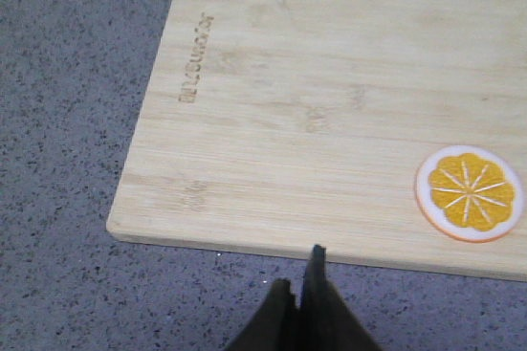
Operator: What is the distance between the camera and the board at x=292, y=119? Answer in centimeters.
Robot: Depth: 28.3 cm.
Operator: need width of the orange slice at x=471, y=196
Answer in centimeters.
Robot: About 5.7 cm.
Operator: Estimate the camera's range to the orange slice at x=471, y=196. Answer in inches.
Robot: The camera is 10.1 in from the orange slice at x=471, y=196.
